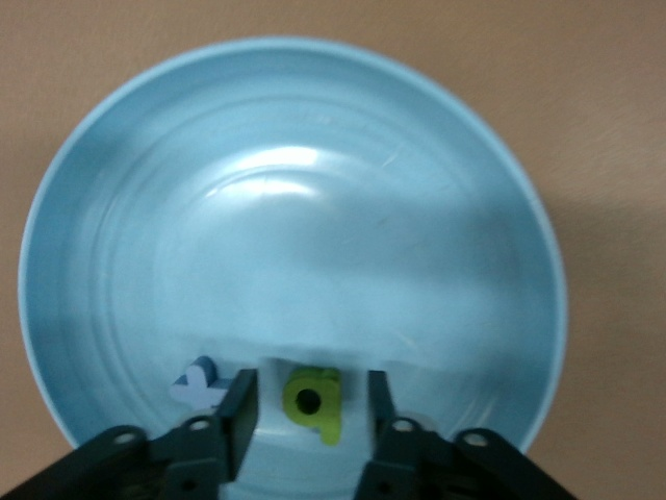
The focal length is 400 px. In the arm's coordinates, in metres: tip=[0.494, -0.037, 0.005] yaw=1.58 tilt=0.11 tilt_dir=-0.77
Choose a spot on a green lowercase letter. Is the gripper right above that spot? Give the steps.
Green lowercase letter: pixel (314, 402)
Going straight down, the gripper lands at: (311, 404)
Error right in the picture: about 0.001 m
Error up in the picture: about -0.002 m
Picture right, in the arm's axes = (cos(yaw), sin(yaw)) = (cos(1.58), sin(1.58)) = (-0.009, 1.000)
Picture up, in the arm's axes = (-sin(yaw), cos(yaw)) = (-1.000, -0.009)
Move = error right * picture right + error up * picture up = 0.001 * (-0.009, 1.000) + (-0.002) * (-1.000, -0.009) = (0.002, 0.001) m
New position = tip + move = (0.494, -0.037) + (0.002, 0.001) = (0.496, -0.036) m
Distance to move = sqrt(0.002^2 + 0.001^2) = 0.002 m
Lined up (within 0.02 m)? 0.002 < 0.02, so yes
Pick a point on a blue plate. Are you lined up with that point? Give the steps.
Blue plate: pixel (292, 208)
Going straight down, the gripper lands at: (311, 404)
Error right in the picture: about -0.005 m
Error up in the picture: about 0.080 m
Picture right, in the arm's axes = (cos(yaw), sin(yaw)) = (cos(1.58), sin(1.58)) = (-0.009, 1.000)
Picture up, in the arm's axes = (-sin(yaw), cos(yaw)) = (-1.000, -0.009)
Move = error right * picture right + error up * picture up = -0.005 * (-0.009, 1.000) + 0.080 * (-1.000, -0.009) = (-0.080, -0.006) m
New position = tip + move = (0.494, -0.037) + (-0.080, -0.006) = (0.414, -0.043) m
Distance to move = sqrt((-0.080)^2 + (-0.006)^2) = 0.080 m
Lined up (within 0.02 m)? 0.080 >= 0.02, so no
